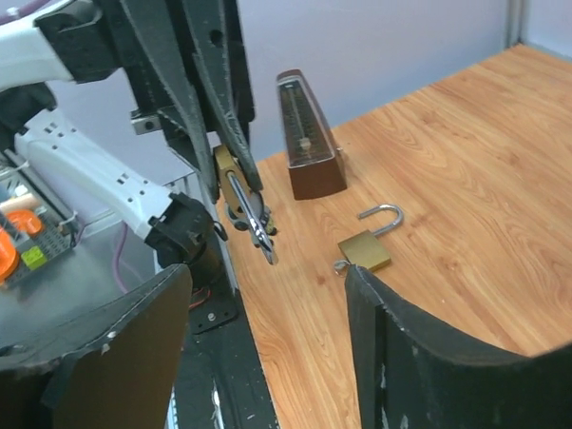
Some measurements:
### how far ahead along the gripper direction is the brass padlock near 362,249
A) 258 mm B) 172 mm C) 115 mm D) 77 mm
A) 258 mm

